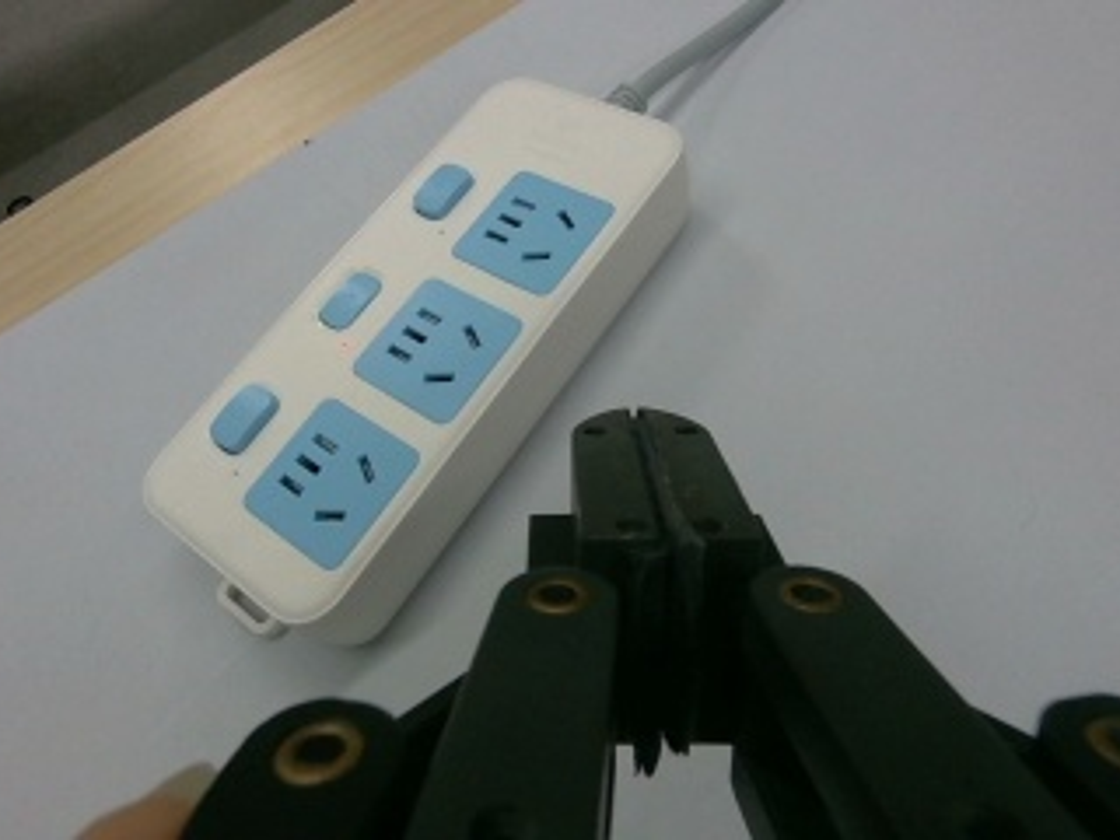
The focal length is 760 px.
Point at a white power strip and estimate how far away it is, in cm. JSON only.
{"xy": [320, 481], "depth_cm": 18.2}
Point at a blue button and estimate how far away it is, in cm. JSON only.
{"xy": [243, 421], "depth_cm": 19.2}
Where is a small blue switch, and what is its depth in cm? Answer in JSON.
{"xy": [355, 295], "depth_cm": 20.7}
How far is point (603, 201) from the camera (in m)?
0.204
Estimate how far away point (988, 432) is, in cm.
18.6
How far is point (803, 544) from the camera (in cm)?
18.2
